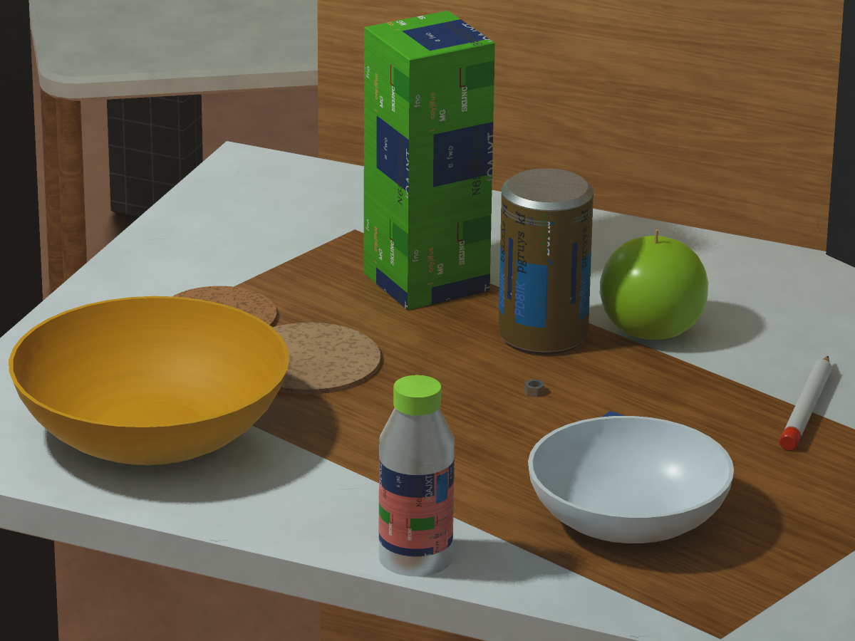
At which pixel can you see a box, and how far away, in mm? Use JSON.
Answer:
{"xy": [428, 158], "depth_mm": 2479}

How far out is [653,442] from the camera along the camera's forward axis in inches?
90.63

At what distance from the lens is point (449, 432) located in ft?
7.12

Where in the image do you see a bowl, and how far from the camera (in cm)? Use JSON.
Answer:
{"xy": [630, 477], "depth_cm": 229.6}

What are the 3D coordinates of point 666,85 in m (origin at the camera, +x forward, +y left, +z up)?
(2.856, -0.201, 0.198)

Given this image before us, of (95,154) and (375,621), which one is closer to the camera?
(375,621)

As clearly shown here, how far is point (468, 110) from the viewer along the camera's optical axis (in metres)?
2.48

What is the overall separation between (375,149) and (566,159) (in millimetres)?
438

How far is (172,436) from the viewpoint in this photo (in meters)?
2.26

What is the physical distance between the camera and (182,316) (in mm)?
2415

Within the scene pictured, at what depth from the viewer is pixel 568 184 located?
8.006 feet

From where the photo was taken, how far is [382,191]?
2.52 metres

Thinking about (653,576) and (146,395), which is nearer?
(653,576)

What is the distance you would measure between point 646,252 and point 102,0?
1705 millimetres

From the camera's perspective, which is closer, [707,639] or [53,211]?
[707,639]

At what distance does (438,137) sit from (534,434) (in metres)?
0.25

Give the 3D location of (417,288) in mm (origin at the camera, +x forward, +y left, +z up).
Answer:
(2523, 8, 24)

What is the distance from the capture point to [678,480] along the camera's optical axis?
228.6 centimetres

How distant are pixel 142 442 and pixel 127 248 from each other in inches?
15.23
